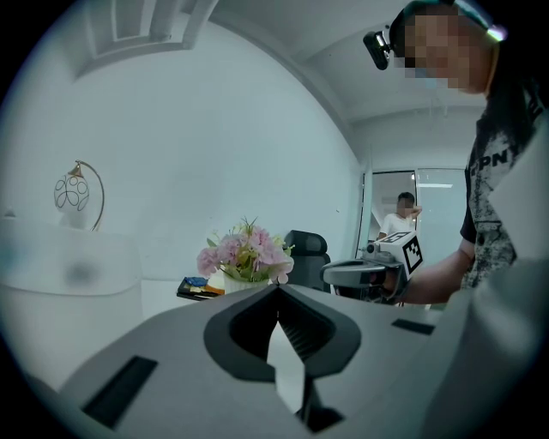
depth reading for point (219, 182): 58.0 centimeters
depth at point (195, 219): 52.1 centimeters
point (331, 307) or point (289, 191) farther away: Point (289, 191)
point (158, 268) distance from viewpoint: 41.8 centimeters
point (377, 285) depth: 18.2 centimeters
